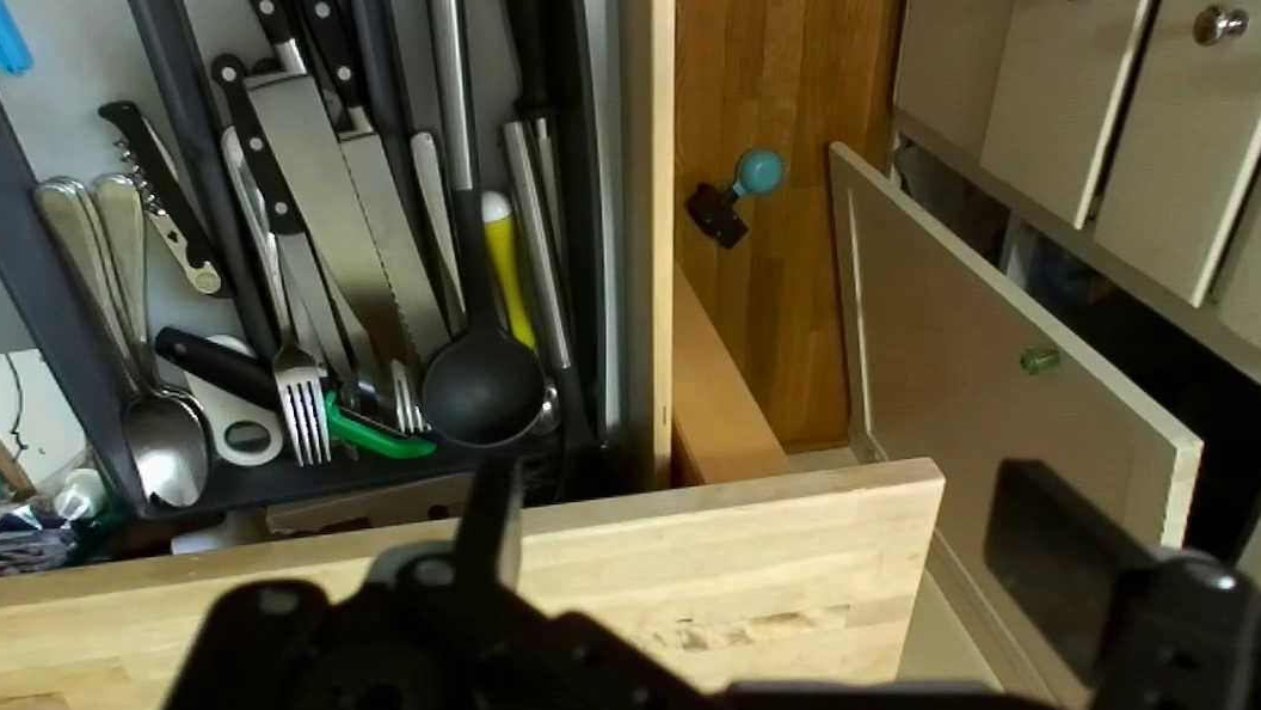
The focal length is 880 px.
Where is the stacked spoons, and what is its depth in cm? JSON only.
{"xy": [166, 445], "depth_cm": 58.8}
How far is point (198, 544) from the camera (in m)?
0.640
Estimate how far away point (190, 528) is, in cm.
63.6
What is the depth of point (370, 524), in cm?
63.3
